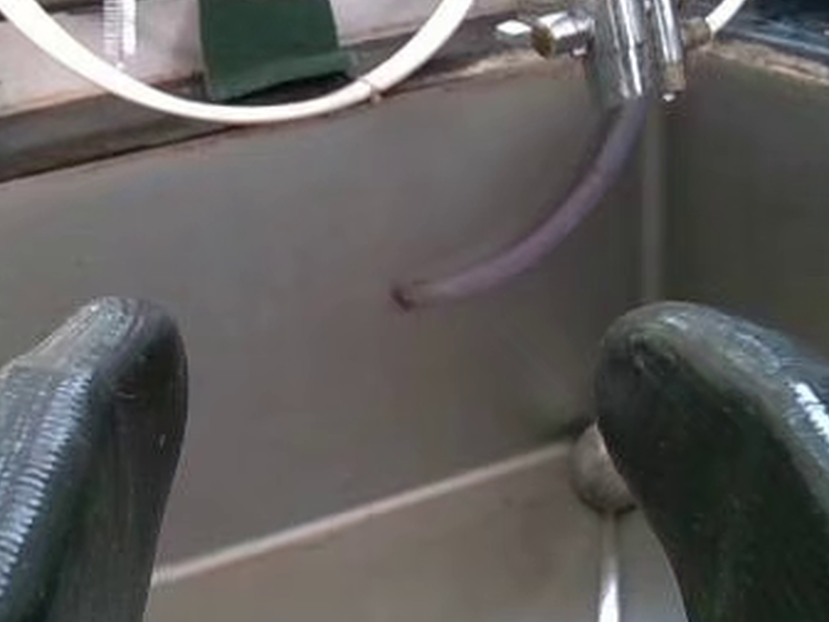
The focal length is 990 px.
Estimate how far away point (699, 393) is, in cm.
8.3
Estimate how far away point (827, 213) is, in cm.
37.6
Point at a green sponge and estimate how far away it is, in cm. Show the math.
Pixel: (265, 40)
Edge pixels: (204, 46), (337, 36)
Span in pixels = sqrt((337 - 204)^2 + (46 - 36)^2) = 133 px
Real span: about 6.0 cm
Depth = focal length * real span / span in pixels = 990 * 6.0 / 133 = 44.7 cm
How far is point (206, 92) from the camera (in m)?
0.436
